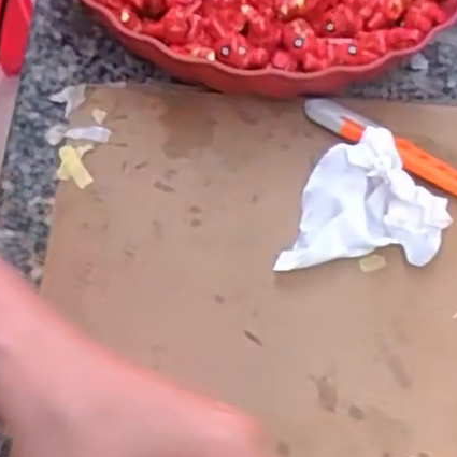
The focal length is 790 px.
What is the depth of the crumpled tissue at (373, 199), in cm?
38.2
